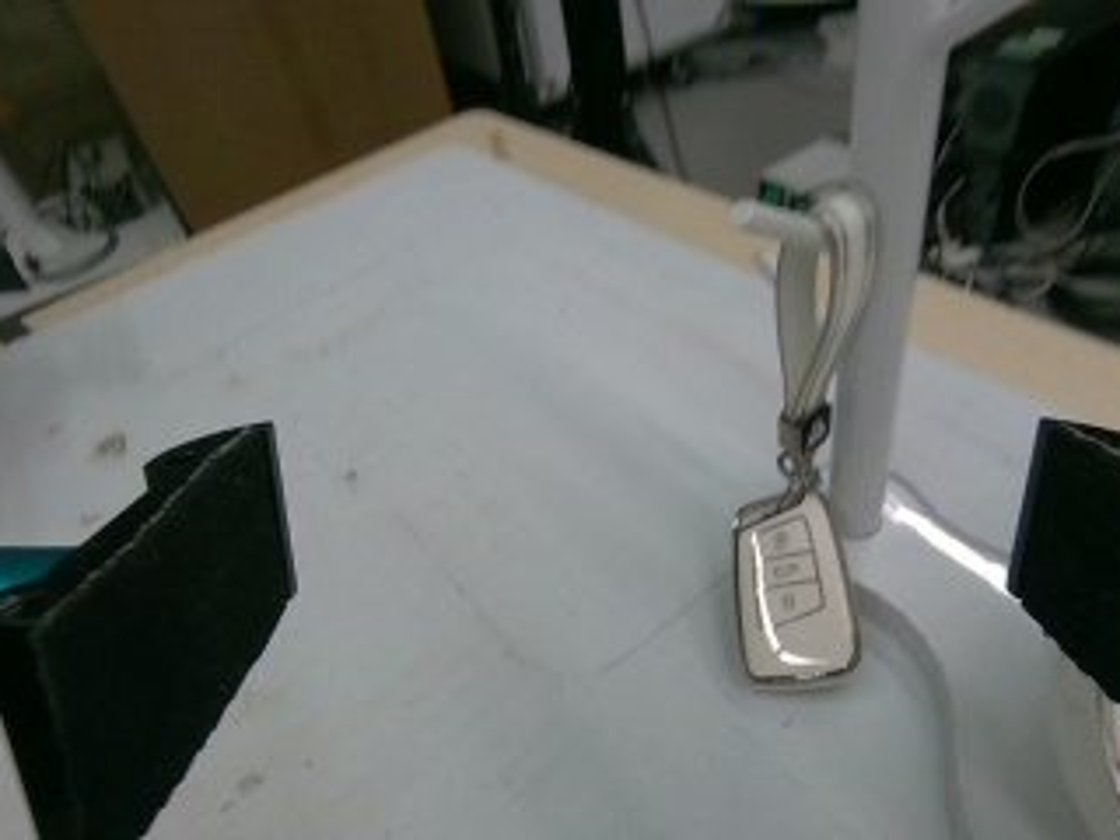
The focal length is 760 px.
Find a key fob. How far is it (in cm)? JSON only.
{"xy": [796, 614], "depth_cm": 25.6}
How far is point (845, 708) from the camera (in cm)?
24.9
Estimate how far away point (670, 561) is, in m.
0.304
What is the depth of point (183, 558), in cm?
6.8
